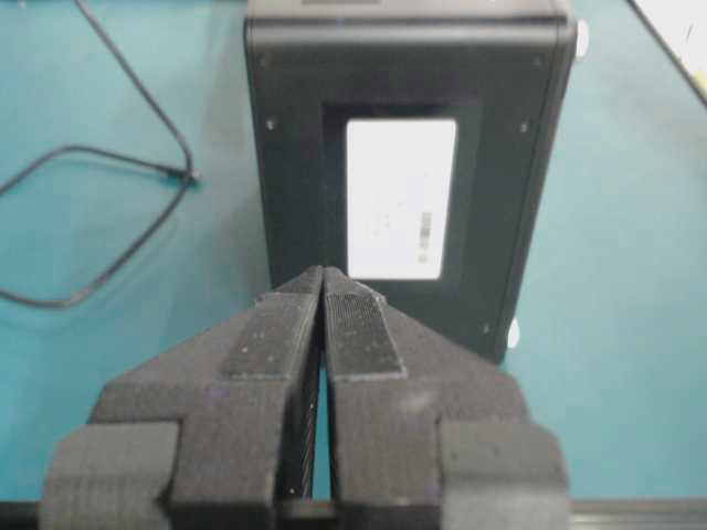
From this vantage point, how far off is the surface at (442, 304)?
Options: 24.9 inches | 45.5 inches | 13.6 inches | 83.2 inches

13.6 inches

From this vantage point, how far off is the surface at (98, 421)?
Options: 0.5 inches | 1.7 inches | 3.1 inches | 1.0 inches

3.1 inches

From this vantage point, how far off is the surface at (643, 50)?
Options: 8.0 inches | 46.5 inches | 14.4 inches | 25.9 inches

25.9 inches

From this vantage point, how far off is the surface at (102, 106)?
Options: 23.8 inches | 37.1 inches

23.8 inches

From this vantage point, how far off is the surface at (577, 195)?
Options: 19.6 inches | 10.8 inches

19.6 inches

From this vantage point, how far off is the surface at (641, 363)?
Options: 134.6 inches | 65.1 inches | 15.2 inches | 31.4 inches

15.2 inches

